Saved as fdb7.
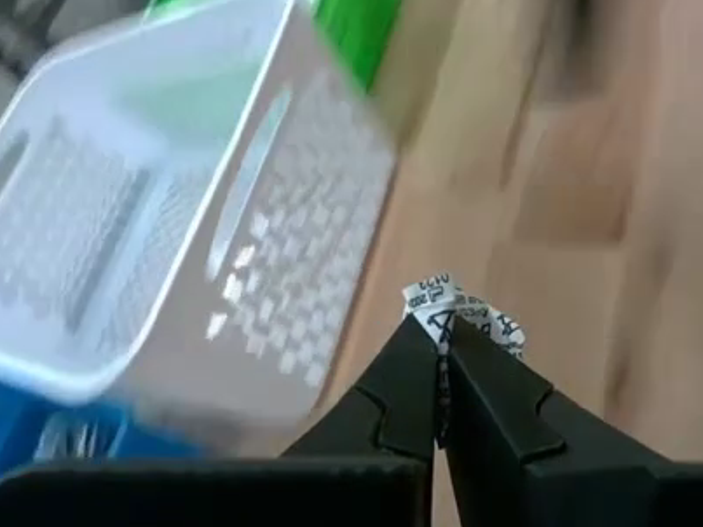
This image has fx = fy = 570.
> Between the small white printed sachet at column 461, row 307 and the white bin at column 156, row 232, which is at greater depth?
the white bin
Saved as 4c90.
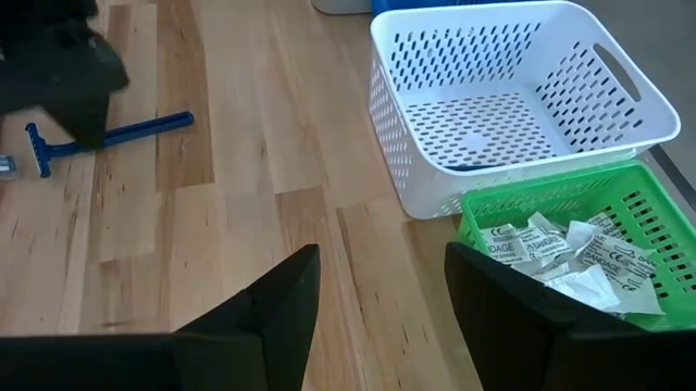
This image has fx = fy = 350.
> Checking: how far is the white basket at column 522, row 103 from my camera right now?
350mm
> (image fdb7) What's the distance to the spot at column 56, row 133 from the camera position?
306mm
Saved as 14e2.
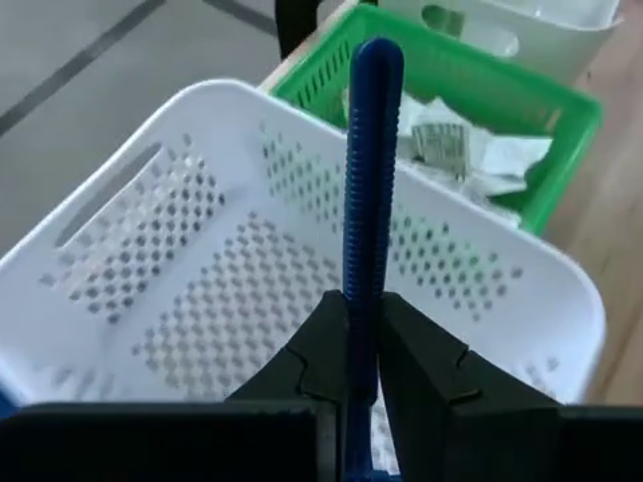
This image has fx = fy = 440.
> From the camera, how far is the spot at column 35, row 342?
165mm
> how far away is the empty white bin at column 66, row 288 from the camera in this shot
186mm
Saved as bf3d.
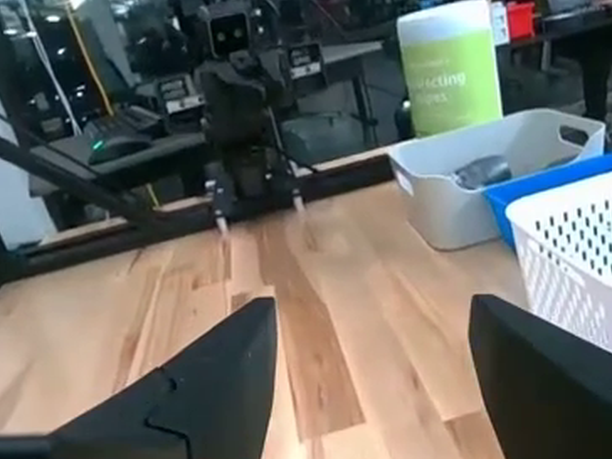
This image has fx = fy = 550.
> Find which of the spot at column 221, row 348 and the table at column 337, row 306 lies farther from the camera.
the table at column 337, row 306
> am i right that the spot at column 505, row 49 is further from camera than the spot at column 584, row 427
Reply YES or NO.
YES
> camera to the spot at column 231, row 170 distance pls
746mm
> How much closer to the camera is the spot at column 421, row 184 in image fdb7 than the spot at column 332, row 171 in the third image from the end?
62mm
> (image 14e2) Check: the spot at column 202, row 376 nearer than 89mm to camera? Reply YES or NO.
NO
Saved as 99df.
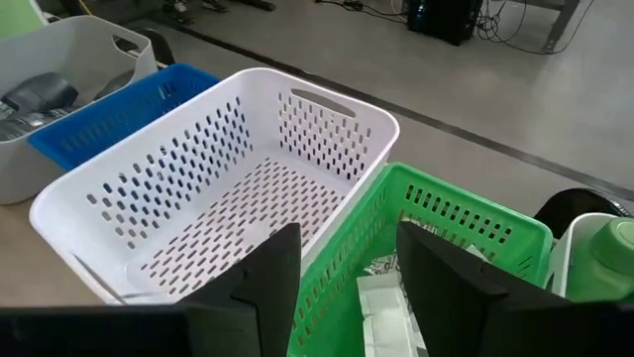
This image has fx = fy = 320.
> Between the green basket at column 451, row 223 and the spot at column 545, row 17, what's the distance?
3182mm
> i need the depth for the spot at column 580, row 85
2106mm
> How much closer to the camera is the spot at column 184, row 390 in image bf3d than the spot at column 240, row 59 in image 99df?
2192mm
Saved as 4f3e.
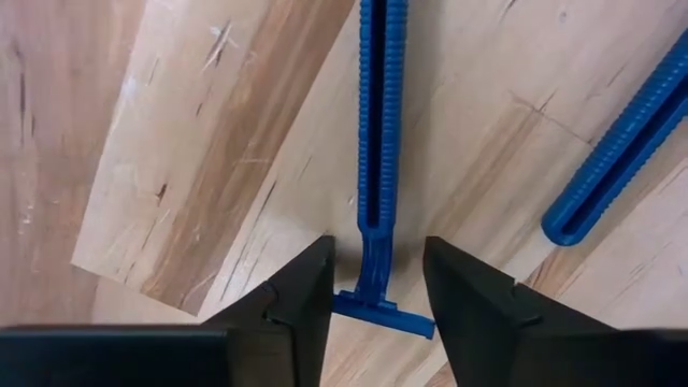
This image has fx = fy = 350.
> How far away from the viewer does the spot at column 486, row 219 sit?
96mm
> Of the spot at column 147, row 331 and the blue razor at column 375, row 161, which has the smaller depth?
the spot at column 147, row 331
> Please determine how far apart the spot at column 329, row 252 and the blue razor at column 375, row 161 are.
27mm
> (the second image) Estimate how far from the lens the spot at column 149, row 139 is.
289mm
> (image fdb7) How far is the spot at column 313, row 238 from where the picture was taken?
196mm
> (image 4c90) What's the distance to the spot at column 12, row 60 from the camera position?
146mm
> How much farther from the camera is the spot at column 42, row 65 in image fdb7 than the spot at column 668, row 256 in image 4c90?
48mm
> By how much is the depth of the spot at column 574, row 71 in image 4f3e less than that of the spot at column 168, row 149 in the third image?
121mm
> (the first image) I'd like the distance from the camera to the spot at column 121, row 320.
305mm
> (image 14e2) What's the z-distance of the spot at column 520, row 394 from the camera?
60mm
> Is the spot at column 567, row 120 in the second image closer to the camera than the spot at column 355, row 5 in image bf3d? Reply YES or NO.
YES
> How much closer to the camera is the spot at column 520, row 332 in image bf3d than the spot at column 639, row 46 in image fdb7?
115mm
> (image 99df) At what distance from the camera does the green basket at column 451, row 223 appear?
235mm
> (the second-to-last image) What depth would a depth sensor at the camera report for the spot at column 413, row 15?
2536mm
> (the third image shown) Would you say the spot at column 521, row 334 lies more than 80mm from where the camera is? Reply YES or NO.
YES
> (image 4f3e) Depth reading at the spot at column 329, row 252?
93mm
